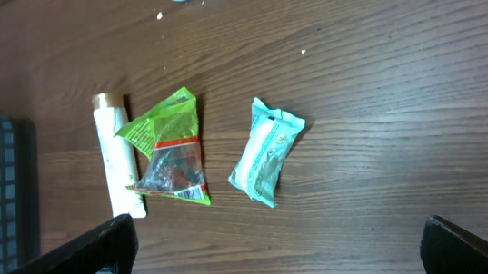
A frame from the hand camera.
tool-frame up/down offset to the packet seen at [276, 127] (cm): down by 8
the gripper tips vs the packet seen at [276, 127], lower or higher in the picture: lower
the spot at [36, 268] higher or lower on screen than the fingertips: lower
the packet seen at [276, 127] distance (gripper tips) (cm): 26
